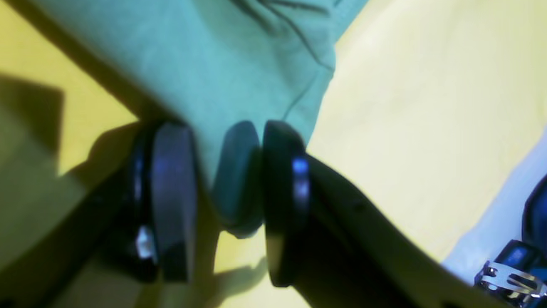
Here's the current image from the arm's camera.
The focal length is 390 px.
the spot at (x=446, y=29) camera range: 7.5 inches
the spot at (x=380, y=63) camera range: 6.7 inches
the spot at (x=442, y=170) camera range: 9.5 inches
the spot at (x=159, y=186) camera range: 3.2 inches
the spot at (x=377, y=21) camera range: 6.3 inches
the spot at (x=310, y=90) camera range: 5.0 inches
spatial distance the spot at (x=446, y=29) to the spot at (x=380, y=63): 1.8 inches
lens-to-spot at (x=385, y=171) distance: 7.9 inches
